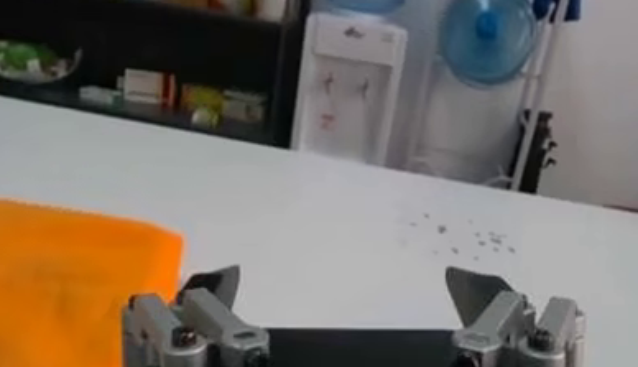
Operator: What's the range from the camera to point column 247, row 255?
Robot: 18.0 in
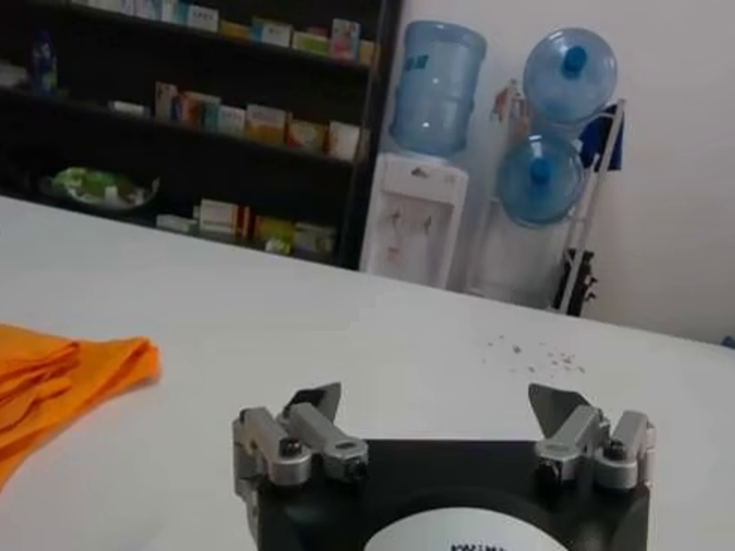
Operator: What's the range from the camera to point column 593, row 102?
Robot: 53.8 in
